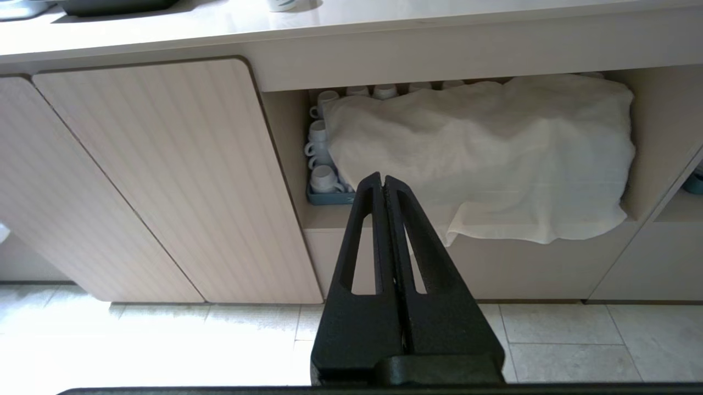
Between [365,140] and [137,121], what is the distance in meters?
0.487

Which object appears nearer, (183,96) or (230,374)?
(183,96)

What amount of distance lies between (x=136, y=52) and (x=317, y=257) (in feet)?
2.086

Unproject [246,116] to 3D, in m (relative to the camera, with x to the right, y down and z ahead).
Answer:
(-0.199, -0.156, 0.673)

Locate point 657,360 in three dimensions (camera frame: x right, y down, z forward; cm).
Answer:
(85.3, 45.3, 99.8)

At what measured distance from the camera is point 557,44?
1.835 feet

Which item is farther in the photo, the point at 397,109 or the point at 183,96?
the point at 397,109

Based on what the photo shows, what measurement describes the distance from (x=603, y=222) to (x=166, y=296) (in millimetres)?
1310

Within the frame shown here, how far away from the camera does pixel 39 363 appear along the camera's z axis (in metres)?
1.181

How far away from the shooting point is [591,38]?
1.803ft

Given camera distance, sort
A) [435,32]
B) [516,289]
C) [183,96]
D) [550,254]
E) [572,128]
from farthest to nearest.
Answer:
[516,289] > [550,254] > [572,128] > [183,96] > [435,32]

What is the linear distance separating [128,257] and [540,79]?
1228 millimetres

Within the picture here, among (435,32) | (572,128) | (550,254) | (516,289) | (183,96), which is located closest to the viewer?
(435,32)

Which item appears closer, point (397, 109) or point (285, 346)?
point (397, 109)

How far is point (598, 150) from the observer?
813 millimetres

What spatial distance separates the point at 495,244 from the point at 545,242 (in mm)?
117

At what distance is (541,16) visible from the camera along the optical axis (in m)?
0.528

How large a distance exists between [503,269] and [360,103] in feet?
1.988

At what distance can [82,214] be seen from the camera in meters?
0.923

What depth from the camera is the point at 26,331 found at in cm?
125.9

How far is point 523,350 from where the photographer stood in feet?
3.450

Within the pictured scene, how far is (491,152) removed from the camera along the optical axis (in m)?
0.825

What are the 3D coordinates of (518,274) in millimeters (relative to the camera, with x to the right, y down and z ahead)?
(475, 216, 1020)
